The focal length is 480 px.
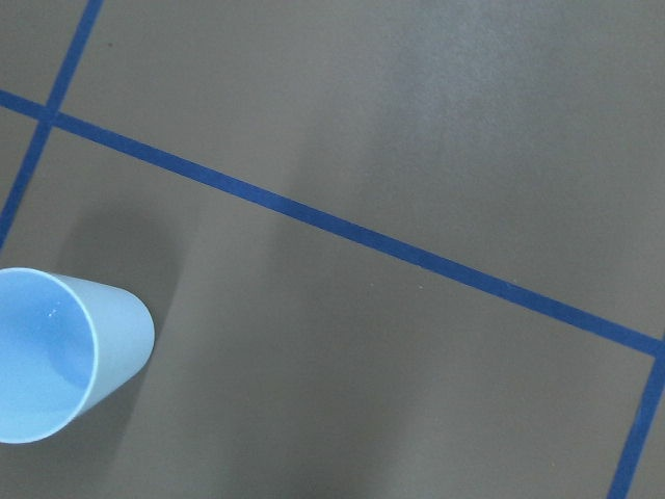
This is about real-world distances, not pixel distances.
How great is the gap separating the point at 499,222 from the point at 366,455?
15.8 cm

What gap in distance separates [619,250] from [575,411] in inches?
3.83

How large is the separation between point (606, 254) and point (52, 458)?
355 millimetres

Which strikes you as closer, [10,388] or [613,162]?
[10,388]

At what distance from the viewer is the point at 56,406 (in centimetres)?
24.8

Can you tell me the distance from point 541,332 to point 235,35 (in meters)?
0.257

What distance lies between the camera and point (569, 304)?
27.9 cm

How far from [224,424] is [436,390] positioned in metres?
0.128

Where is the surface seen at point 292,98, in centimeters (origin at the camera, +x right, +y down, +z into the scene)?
(-2.5, -9.1, 29.2)

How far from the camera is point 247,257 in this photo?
0.291 metres

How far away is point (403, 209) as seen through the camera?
0.287 m

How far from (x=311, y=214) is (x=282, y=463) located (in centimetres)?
14.9

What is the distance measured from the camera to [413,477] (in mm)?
281

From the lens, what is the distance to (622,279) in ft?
0.913

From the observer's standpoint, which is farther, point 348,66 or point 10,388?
point 348,66

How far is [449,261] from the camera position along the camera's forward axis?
0.284 metres

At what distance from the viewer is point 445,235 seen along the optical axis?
285mm

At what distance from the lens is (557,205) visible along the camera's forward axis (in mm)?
282

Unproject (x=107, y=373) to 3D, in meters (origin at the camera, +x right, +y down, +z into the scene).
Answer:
(-0.109, 0.061, 0.231)

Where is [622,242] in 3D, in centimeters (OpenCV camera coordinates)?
(16.9, -0.3, 27.9)
